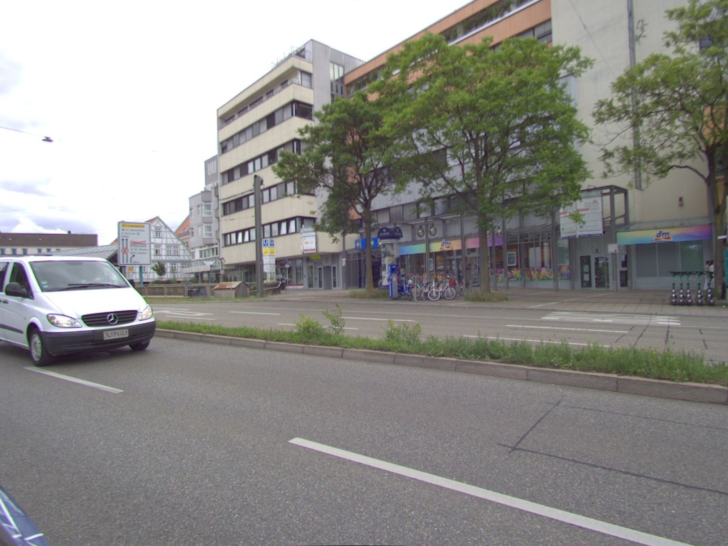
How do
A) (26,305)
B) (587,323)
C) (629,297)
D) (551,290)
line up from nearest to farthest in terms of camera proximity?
(26,305) < (587,323) < (629,297) < (551,290)

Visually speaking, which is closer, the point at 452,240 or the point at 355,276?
the point at 452,240

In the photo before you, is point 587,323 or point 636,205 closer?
point 587,323

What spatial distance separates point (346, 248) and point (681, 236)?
2711 cm

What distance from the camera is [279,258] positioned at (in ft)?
155

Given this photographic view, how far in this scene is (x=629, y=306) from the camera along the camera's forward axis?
18532mm

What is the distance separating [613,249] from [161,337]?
2396 cm

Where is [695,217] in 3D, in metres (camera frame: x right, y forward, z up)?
(19.77, 27.43, 3.24)

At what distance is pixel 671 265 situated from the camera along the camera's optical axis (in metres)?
26.2

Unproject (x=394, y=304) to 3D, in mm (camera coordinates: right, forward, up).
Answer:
(1526, 22716, -1507)

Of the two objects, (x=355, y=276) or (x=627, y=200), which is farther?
(x=355, y=276)

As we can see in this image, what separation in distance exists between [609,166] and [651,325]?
13.9m

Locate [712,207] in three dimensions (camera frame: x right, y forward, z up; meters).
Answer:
(17.50, 23.09, 3.18)

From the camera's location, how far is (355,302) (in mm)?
24225

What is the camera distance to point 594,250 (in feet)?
94.0

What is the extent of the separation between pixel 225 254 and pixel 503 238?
3718cm

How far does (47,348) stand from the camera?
7.83 m

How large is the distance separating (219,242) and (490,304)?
43.9 m

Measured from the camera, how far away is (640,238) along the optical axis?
978 inches

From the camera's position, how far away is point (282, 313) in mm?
19803

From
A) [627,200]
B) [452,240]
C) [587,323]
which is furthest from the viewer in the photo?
[452,240]

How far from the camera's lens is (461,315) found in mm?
18217

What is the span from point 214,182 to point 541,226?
157ft
